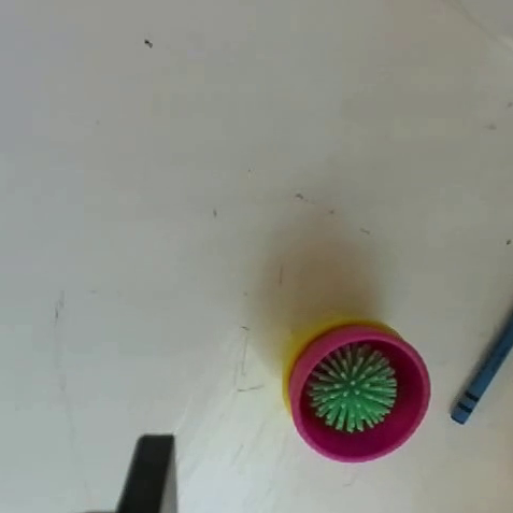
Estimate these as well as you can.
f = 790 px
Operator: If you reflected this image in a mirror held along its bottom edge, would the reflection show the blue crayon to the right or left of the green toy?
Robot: Right.
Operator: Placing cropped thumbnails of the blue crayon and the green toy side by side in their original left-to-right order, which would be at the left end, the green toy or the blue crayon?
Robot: The green toy.
